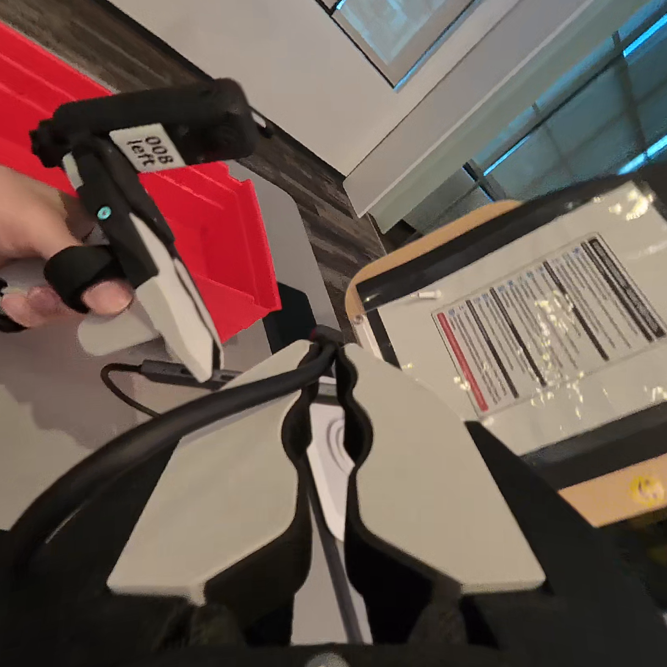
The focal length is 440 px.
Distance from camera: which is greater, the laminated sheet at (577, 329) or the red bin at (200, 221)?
The red bin.

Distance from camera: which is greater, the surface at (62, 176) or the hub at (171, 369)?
The surface at (62, 176).

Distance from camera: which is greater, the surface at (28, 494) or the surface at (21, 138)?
The surface at (21, 138).

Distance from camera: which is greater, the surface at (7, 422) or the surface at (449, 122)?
The surface at (449, 122).

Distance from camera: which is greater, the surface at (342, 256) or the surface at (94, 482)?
The surface at (342, 256).

